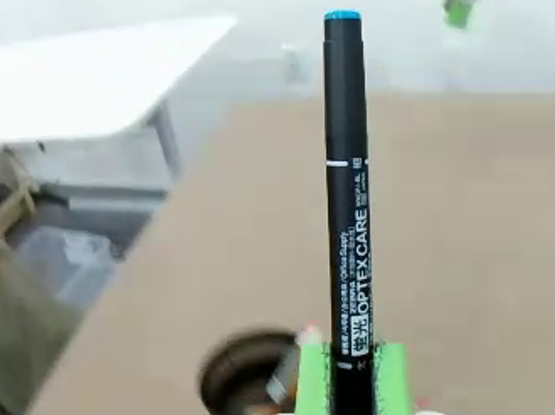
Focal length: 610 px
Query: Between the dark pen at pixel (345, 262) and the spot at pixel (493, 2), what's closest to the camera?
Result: The dark pen at pixel (345, 262).
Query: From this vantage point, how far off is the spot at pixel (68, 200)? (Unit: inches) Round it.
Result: Approx. 93 inches.
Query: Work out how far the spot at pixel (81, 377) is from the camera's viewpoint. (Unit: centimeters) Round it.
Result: Approx. 55 centimeters.
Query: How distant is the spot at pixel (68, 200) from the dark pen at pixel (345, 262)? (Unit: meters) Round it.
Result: Approx. 2.40 meters.
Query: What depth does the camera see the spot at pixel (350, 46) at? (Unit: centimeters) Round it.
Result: Approx. 14 centimeters.
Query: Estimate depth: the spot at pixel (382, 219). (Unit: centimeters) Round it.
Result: Approx. 66 centimeters.
